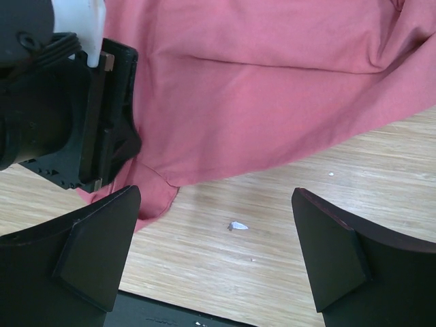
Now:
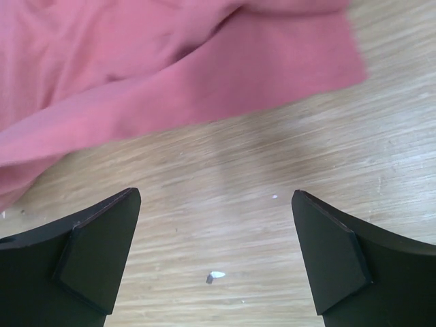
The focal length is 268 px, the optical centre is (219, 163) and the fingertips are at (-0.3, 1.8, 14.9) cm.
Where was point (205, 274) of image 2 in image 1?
[227, 221]
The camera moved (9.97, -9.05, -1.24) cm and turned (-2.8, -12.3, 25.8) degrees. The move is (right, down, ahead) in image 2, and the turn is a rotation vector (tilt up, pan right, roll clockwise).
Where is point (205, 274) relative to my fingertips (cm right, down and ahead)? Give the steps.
In image 1: (227, 221)
Lens distortion: small
Without the rotation = (227, 221) rotated by (2.8, 12.3, -25.8) degrees = (306, 187)
Disparity in x = 306 - 205 = 101 px
Pixels from centre = 306 - 219 = 87 px
Depth = (focal length * move right - pixels from centre * move ahead) / disparity = (268 * 9.97 - 87 * (-1.24)) / 101 = (2671.96 - (-107.88)) / 101 = 2779.84 / 101 = 27.5 cm
Right of the camera = (x - centre x) * depth / focal length = (205 - 219) * 27.5 / 268 = -1.4 cm
Down from the camera = (y - centre y) * depth / focal length = (274 - 163) * 27.5 / 268 = 11.4 cm
From the fingertips = (right, down, depth) - fingertips = (-1.4, 11.4, 27.5) - (-0.3, 1.8, 14.9) = (-1.1, 9.6, 12.6) cm
Would closing now pinch that exact spot? no
